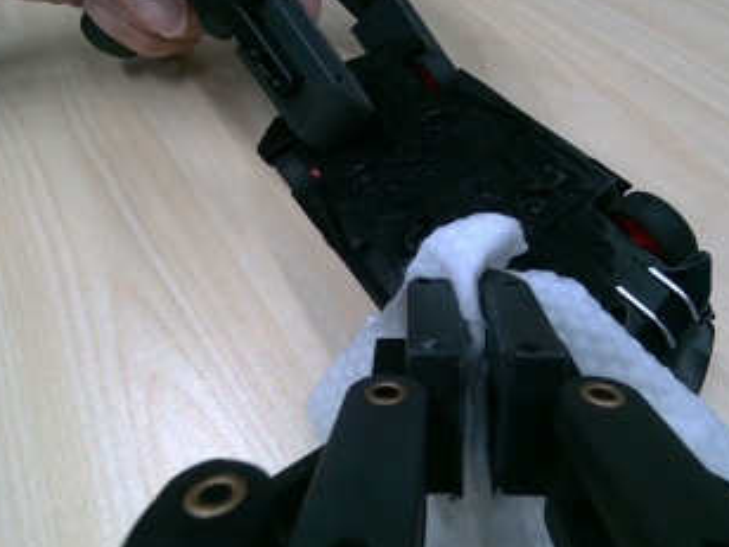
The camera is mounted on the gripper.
Which has the larger depth value, the black toy car or the wheel?
the black toy car

So how long's the wheel, in centimeters?
1.8 cm

